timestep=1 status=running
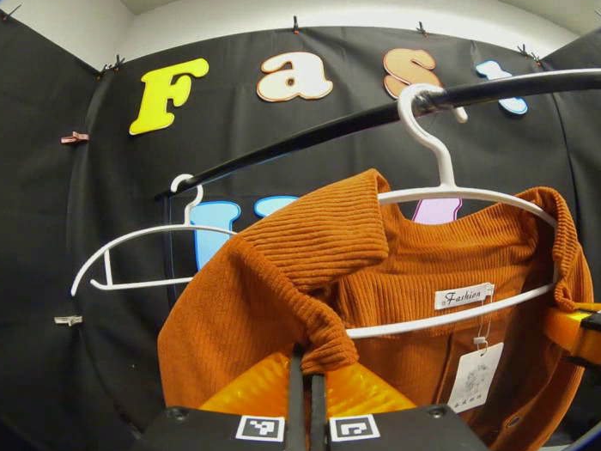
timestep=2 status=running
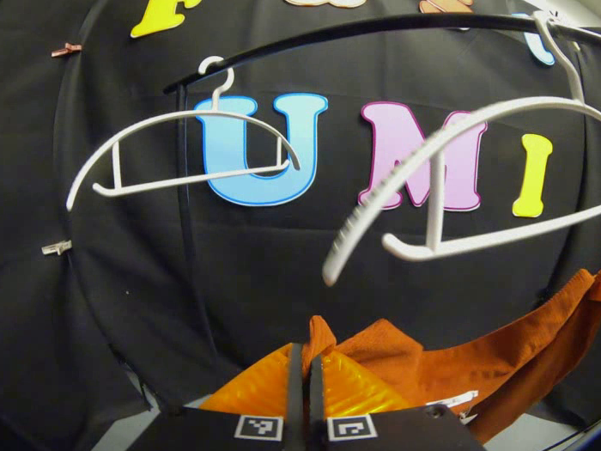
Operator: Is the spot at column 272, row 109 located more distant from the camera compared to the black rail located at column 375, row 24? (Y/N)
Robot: Y.
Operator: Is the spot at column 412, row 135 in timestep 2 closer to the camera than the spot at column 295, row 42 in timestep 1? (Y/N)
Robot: Y.
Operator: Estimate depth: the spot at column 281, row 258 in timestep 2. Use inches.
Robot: 27 in.
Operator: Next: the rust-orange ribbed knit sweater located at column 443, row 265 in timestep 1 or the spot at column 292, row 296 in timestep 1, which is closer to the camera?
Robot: The spot at column 292, row 296 in timestep 1.
